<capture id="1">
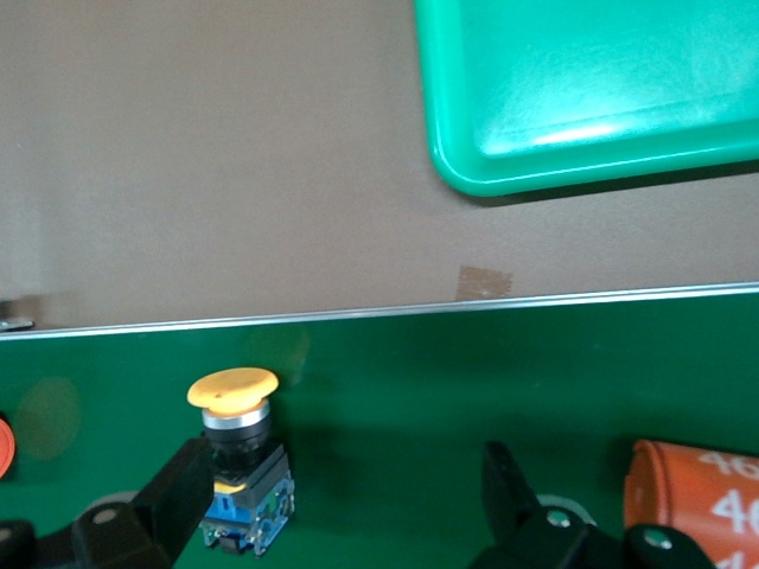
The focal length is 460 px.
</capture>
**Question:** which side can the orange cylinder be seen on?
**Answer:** right

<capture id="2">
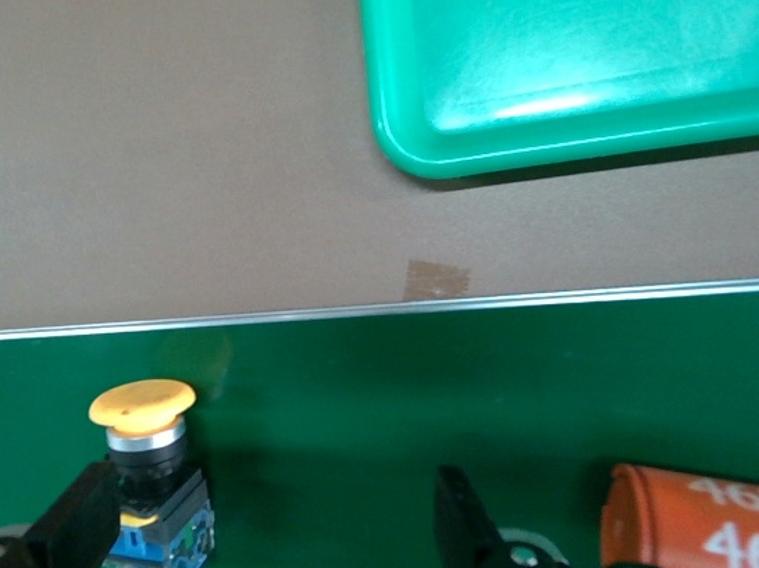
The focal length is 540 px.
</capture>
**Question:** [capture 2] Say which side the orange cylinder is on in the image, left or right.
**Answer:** right

